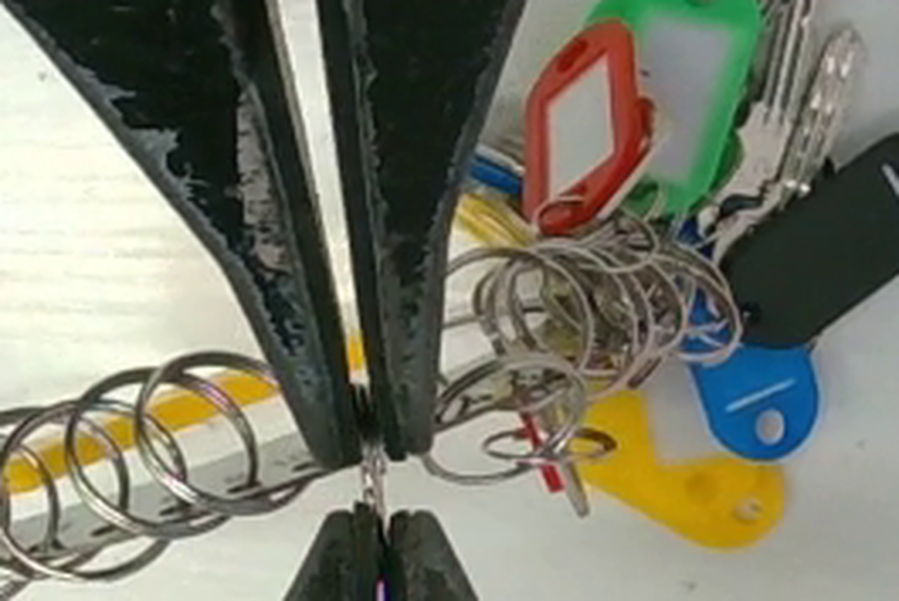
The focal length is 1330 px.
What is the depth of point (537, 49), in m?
0.232
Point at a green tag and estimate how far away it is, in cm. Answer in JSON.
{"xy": [693, 18], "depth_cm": 20.9}
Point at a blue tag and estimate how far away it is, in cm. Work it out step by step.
Location: (761, 392)
Edges: (744, 346), (781, 456)
Size in the image = sqrt((781 - 744)^2 + (456 - 346)^2) = 116 px
Physical size ≈ 2.2 cm
Depth = focal length * physical size / size in the image = 1330 * 2.2 / 116 = 25.2 cm
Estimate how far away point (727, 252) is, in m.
0.232
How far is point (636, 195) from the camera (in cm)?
19.6
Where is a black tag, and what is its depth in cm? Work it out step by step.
Location: (890, 205)
Edges: (812, 190), (881, 282)
Size in the image = sqrt((881 - 812)^2 + (282 - 190)^2) = 115 px
Physical size ≈ 2.1 cm
Depth = focal length * physical size / size in the image = 1330 * 2.1 / 115 = 24.3 cm
